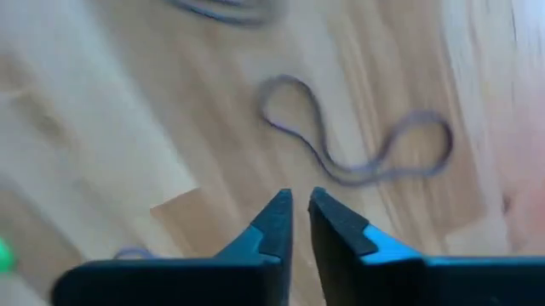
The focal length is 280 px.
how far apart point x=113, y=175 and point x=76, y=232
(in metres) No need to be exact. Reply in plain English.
I'd say 0.05 m.
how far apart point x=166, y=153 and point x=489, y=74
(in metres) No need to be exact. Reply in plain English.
I'd say 0.19 m.
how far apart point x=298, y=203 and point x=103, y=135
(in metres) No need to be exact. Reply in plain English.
I'd say 0.12 m.
